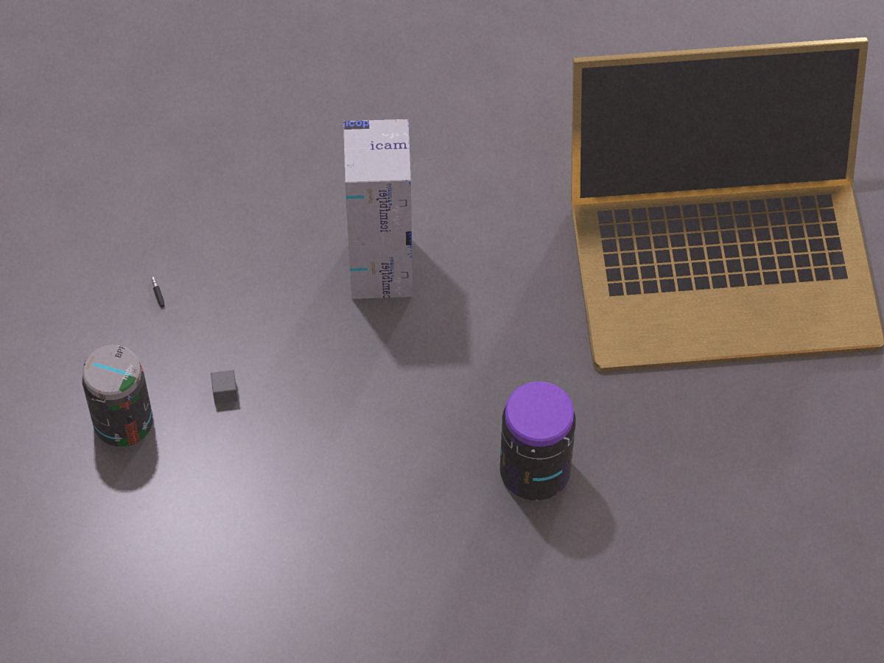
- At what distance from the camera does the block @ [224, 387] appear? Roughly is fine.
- 2.6 m
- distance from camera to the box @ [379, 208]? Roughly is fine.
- 2.5 m
